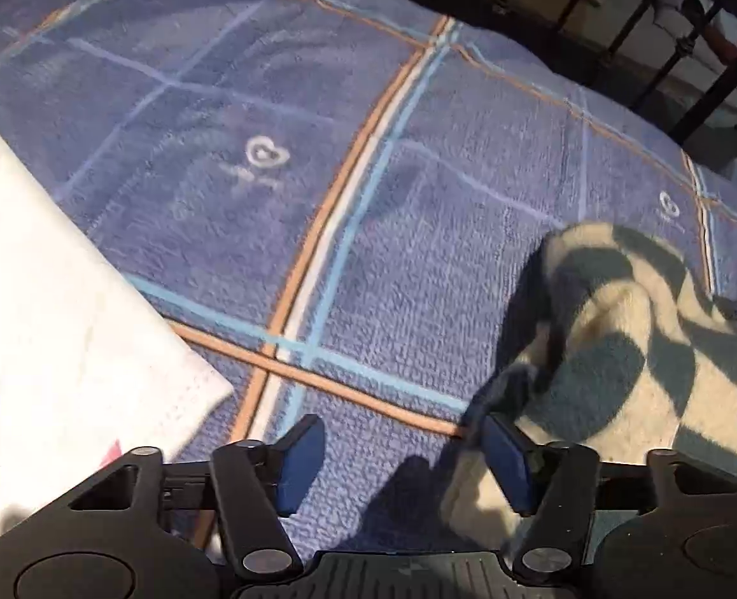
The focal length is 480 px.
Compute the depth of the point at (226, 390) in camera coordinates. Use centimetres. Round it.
19 centimetres

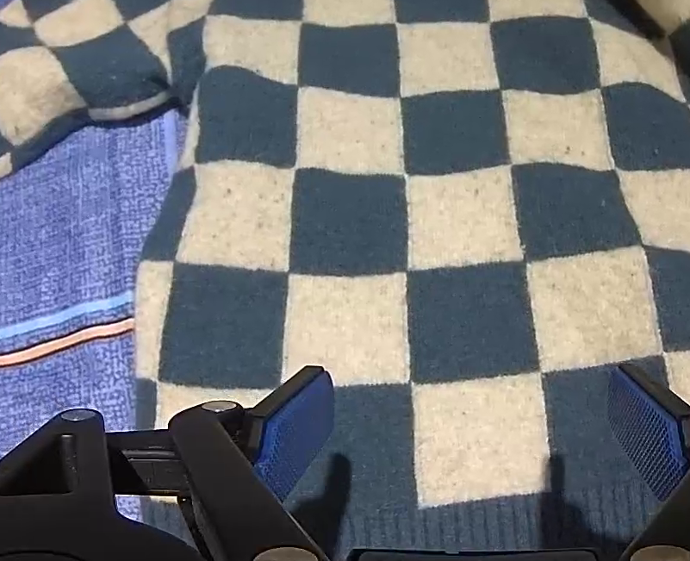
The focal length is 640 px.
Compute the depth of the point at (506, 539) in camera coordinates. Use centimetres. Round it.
22 centimetres

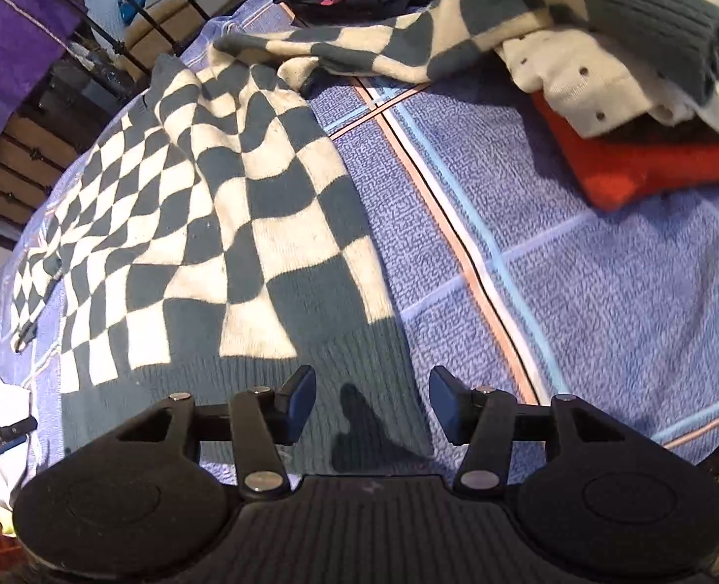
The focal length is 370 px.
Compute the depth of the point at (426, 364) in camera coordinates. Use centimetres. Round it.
19 centimetres

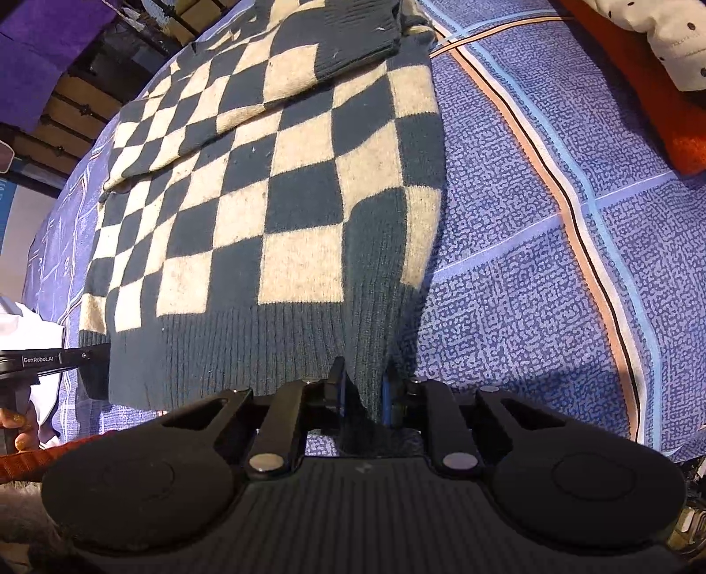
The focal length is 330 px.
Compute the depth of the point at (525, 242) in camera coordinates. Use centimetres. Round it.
14 centimetres

